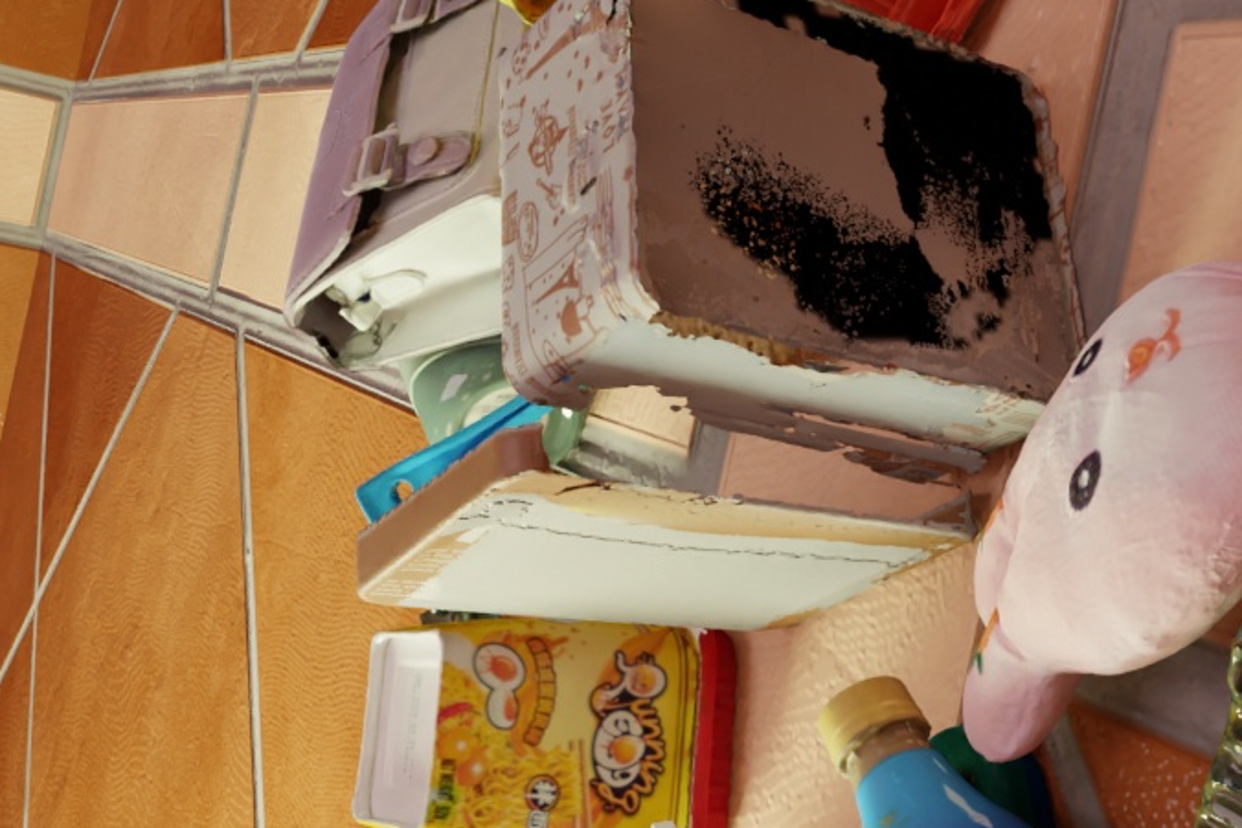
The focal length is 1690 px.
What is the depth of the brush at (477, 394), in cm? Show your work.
Opposite edges: (356, 488), (713, 488)
Actual size parallel to the image plane ≈ 14.8 cm
Size in the image = 713 - 356 = 357 px
Distance = focal length * actual size / size in the image = 1690 * 14.8 / 357 = 70.1 cm
